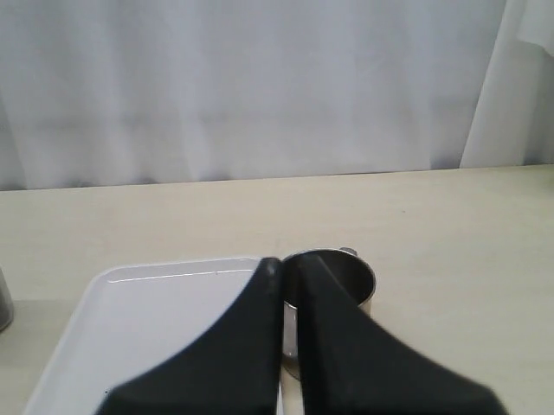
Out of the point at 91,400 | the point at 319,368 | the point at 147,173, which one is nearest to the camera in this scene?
the point at 319,368

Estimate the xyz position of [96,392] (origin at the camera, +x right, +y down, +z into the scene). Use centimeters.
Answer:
(-14.9, 16.8, 35.7)

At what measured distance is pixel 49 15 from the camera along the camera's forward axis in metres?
0.609

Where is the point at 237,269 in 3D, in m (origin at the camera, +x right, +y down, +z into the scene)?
(-0.045, 0.093, 0.502)

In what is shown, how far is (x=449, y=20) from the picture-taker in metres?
0.634

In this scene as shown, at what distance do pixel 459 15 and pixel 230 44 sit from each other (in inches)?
13.31

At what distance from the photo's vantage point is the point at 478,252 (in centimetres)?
52.1

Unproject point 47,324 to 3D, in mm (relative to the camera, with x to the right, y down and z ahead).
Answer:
(-231, 135, 435)

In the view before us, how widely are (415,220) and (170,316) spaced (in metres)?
0.352

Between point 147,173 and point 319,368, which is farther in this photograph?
point 147,173

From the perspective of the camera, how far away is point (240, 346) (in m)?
0.070

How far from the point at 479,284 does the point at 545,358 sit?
10.5cm

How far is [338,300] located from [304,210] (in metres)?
0.546

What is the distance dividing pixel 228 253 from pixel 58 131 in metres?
0.376

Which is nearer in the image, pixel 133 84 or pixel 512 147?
pixel 133 84

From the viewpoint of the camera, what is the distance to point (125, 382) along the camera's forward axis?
1.176ft

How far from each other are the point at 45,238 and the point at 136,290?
0.204 meters

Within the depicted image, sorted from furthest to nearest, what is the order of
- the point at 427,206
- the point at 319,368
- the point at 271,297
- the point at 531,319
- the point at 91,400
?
the point at 427,206, the point at 531,319, the point at 91,400, the point at 271,297, the point at 319,368

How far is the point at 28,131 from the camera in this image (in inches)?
27.30

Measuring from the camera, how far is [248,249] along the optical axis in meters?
0.545

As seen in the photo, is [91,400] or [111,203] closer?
[91,400]

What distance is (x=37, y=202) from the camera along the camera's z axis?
2.275 feet

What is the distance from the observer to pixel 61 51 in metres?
0.634
